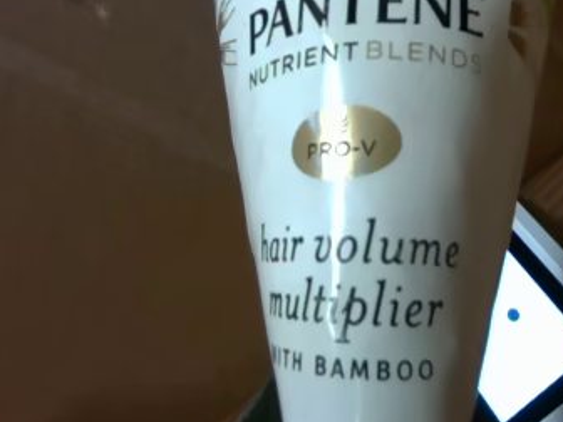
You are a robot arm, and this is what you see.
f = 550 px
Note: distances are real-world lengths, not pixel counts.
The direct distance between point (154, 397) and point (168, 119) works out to 26.1 cm.
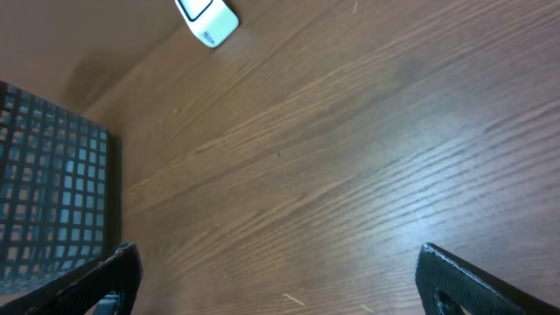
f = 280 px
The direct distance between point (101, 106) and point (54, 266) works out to 53.4 cm.
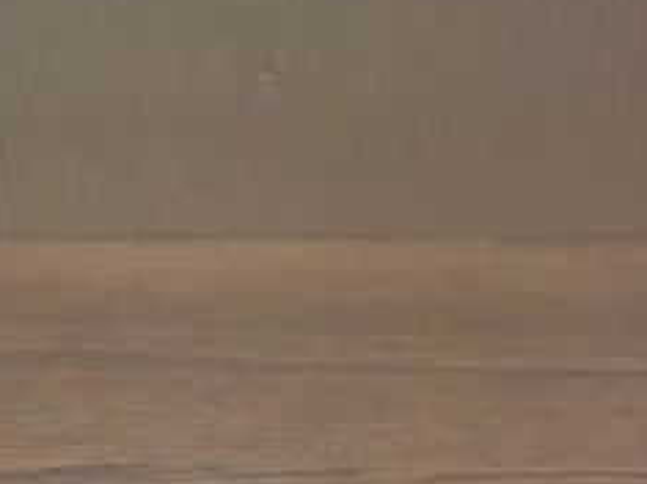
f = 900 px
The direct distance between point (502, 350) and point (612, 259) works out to 15.8 cm.
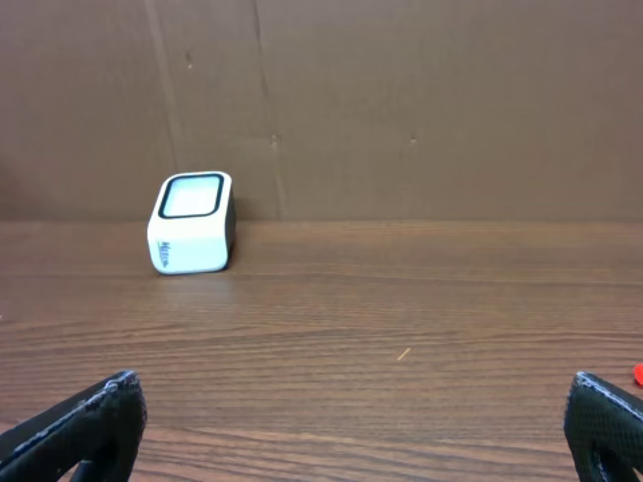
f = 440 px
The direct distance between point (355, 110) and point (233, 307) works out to 29.6 cm.
